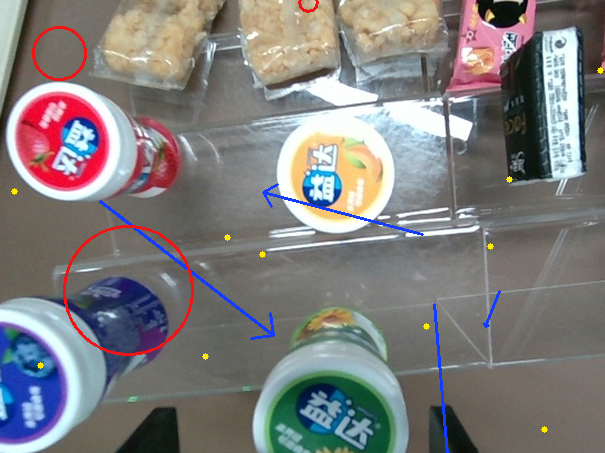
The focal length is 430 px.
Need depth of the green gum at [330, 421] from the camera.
Close to 0.15 metres.
